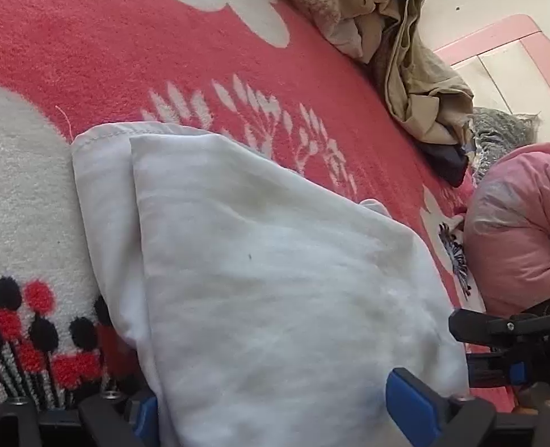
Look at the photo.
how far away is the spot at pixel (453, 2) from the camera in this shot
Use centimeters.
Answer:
153.5
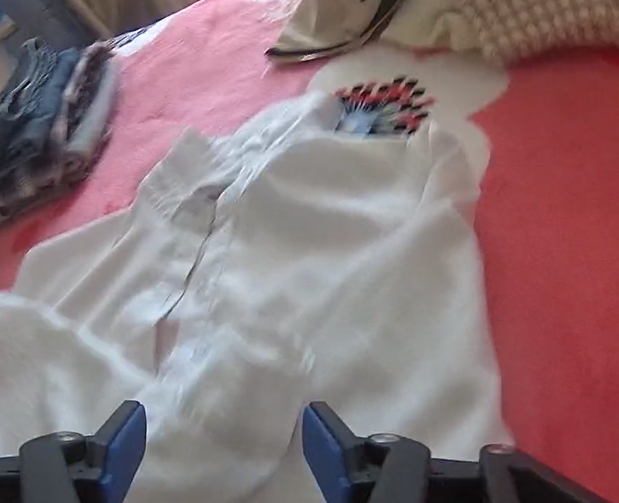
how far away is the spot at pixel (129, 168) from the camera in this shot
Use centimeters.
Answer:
53.0
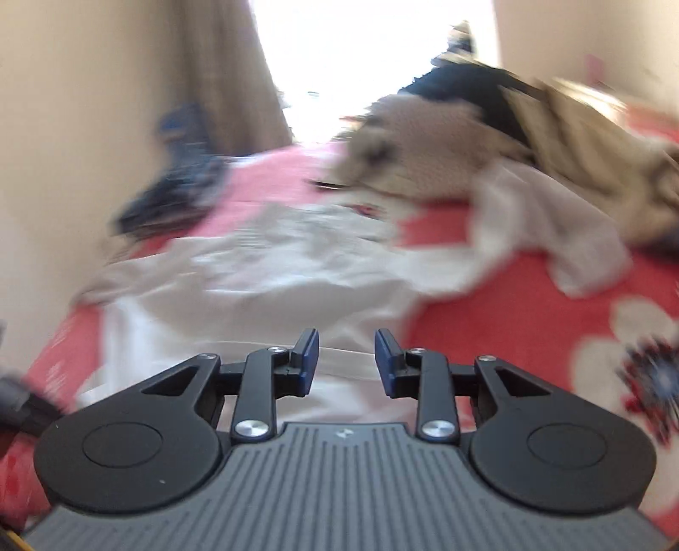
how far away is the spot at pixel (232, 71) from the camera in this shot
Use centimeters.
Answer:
158.6
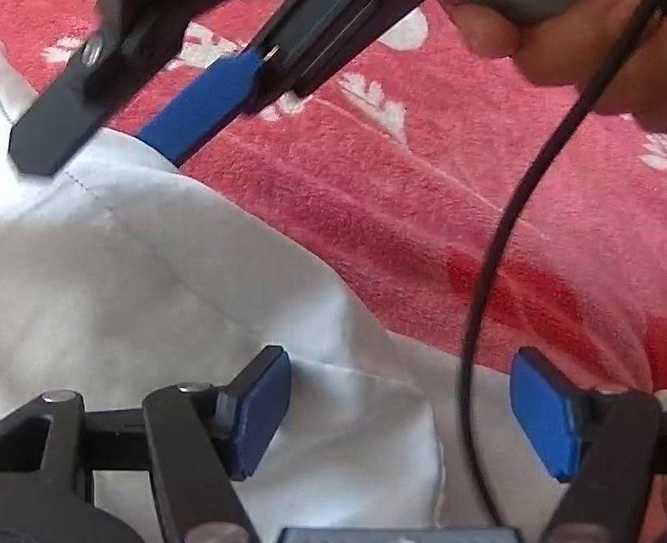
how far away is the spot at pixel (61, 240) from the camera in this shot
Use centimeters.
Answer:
15.1
